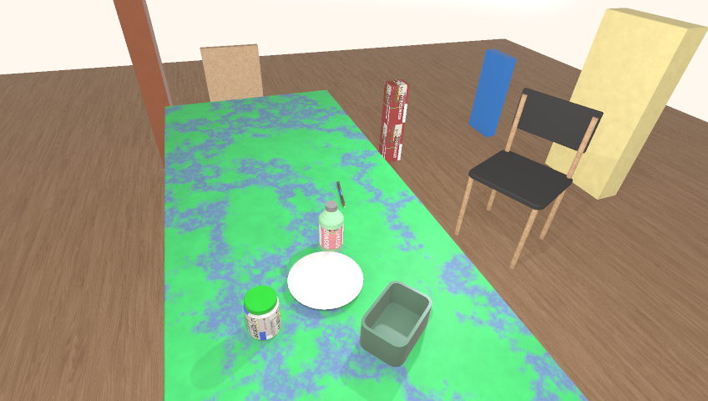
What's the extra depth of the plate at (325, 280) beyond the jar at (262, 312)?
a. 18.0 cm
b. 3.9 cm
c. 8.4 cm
a
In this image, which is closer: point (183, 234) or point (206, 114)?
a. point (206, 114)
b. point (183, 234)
b
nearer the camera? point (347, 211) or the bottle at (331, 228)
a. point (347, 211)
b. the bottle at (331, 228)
b
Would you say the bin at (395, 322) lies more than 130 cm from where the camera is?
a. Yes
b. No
b
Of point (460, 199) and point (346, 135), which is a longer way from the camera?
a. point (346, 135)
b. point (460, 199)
b
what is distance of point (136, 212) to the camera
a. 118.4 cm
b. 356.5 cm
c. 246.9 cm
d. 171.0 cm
c
